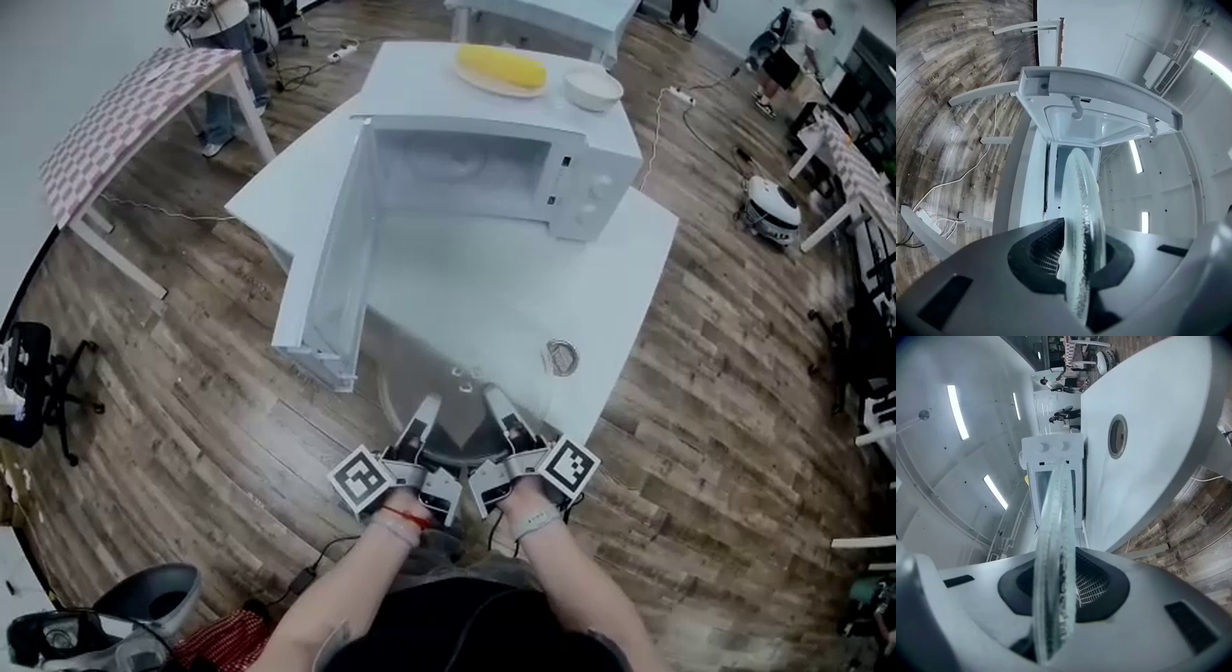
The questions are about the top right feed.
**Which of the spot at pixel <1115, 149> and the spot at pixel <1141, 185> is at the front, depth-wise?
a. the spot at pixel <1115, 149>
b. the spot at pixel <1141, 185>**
b

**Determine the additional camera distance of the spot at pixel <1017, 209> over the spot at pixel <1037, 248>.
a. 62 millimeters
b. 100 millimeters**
b

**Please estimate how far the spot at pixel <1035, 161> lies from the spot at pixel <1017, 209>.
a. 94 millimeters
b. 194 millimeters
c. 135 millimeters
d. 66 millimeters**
c

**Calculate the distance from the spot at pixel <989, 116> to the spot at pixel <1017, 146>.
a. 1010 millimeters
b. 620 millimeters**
a

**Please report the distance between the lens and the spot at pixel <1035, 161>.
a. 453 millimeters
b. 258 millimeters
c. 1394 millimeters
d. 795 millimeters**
b

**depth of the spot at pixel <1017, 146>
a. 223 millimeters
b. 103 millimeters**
a

